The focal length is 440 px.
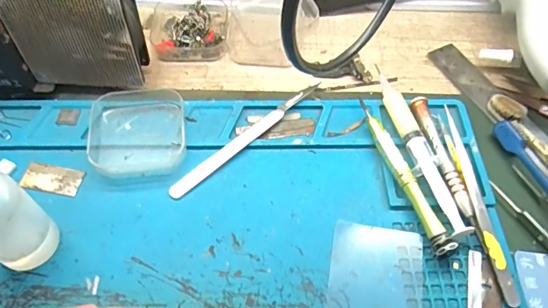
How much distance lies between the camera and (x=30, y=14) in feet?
0.895

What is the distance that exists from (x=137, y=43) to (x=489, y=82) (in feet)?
0.895

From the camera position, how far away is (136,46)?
0.303 meters

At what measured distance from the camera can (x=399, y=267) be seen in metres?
0.262

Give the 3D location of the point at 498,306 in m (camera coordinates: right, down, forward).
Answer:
(0.129, 0.088, 0.251)

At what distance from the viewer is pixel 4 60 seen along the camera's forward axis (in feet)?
0.967

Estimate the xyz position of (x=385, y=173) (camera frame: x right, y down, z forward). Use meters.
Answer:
(0.075, 0.013, 0.296)

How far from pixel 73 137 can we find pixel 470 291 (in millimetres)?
279

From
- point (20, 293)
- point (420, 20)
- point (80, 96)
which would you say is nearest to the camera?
point (20, 293)

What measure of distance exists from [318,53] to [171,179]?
6.47 inches

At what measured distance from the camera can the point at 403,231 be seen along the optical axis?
27.6cm

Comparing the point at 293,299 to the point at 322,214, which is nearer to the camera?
the point at 293,299

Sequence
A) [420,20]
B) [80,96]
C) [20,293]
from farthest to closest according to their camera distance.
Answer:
[420,20] > [80,96] > [20,293]

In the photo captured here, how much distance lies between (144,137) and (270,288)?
0.136m

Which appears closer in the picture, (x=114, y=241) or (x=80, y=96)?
(x=114, y=241)

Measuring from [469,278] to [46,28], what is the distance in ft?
1.008

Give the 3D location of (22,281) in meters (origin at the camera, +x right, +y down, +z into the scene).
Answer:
(-0.147, 0.074, 0.254)

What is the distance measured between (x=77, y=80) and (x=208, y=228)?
0.499 ft

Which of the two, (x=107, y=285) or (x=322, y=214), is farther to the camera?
(x=322, y=214)

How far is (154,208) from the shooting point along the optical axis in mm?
280

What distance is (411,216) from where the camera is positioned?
27.9 centimetres

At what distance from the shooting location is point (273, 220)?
0.908ft

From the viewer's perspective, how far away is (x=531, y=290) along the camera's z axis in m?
0.259
